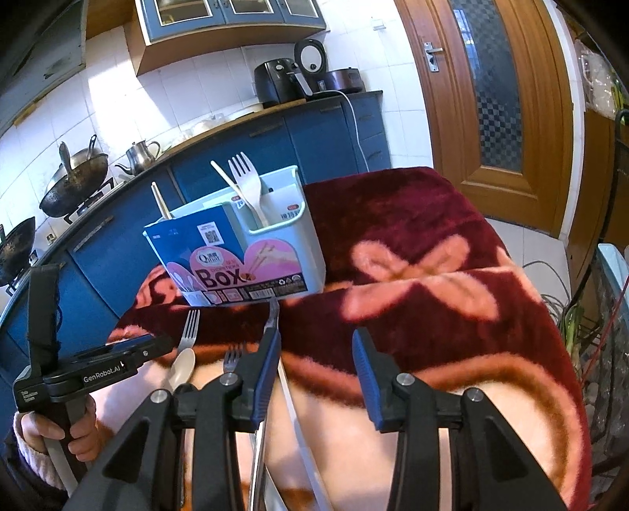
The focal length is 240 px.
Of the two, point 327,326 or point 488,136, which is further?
point 488,136

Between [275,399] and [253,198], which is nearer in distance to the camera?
[275,399]

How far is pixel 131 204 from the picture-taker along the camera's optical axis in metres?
0.50

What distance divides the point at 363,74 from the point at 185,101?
1.02 metres

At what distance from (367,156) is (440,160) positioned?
1.423 feet

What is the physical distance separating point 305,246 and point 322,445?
0.17 meters

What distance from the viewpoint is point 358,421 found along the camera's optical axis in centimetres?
13.3

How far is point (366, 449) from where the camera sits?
117 mm

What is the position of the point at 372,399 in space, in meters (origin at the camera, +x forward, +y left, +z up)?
(0.077, -0.021, -0.046)

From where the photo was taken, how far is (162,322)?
0.27 meters

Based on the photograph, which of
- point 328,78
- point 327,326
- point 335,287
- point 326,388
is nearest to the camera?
point 326,388

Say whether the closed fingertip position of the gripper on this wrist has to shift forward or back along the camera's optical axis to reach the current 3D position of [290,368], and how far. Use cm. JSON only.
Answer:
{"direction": "forward", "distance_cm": 5.1}

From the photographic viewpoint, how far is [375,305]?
8.05 inches

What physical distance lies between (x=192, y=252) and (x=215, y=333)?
8.7cm

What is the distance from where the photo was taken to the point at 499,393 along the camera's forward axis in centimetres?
11.0

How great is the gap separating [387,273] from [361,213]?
4.69 inches

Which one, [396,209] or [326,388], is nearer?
[326,388]

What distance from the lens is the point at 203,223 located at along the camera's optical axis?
0.640ft

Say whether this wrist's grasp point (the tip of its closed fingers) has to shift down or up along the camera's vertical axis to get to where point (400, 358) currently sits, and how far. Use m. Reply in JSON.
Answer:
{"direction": "down", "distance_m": 0.026}

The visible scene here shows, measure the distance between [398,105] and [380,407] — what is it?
1.53 meters

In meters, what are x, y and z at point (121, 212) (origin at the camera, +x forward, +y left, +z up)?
(0.482, 0.525, 0.163)

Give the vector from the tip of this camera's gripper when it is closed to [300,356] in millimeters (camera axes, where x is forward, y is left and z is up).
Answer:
(58, 13, -31)

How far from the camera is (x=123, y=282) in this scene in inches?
20.92

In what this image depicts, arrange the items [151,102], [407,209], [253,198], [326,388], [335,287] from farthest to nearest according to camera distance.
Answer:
[151,102] → [407,209] → [335,287] → [253,198] → [326,388]

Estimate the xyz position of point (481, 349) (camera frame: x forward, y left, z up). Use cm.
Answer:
(14.0, -12.2, -5.6)

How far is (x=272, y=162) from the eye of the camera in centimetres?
80.1

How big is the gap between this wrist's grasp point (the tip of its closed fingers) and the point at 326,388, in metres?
0.06
